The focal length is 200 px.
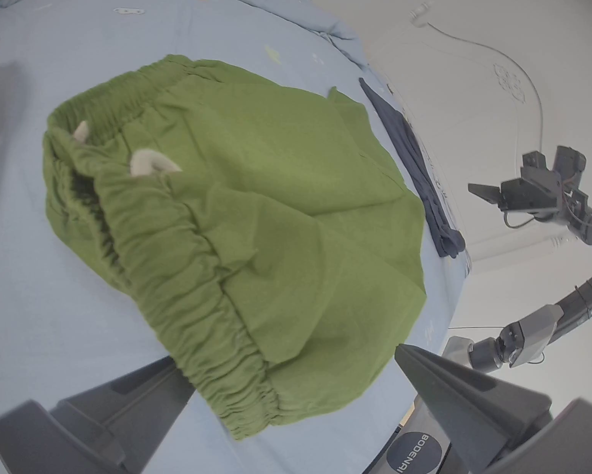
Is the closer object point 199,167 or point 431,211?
point 199,167

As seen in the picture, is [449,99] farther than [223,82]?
Yes

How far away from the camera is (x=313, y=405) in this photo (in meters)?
0.096

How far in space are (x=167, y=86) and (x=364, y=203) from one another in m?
0.228

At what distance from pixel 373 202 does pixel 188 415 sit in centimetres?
27.9

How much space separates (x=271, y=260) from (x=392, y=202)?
0.275 metres

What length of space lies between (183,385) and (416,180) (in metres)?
0.594

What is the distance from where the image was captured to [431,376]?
56mm

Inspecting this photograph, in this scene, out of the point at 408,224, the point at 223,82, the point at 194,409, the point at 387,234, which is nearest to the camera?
the point at 194,409

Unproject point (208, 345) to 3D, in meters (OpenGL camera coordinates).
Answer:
(-0.031, -0.038, -0.061)

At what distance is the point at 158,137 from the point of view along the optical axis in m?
0.096

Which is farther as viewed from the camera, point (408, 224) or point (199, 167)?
point (408, 224)

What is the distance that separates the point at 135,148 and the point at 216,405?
13.3cm

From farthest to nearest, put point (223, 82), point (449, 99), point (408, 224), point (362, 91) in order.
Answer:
1. point (449, 99)
2. point (362, 91)
3. point (408, 224)
4. point (223, 82)

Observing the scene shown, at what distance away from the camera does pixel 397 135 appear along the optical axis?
52.6 centimetres

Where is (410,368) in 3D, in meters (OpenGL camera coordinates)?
(0.052, -0.060, -0.070)

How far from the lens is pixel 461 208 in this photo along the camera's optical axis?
70.2cm

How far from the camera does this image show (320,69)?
36.0cm

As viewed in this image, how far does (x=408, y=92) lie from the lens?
813mm

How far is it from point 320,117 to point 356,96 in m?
0.377

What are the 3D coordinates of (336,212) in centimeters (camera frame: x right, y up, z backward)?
(4.3, 2.6, -20.7)

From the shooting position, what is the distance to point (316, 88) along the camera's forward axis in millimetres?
305

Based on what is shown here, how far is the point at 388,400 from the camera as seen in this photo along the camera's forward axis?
175mm
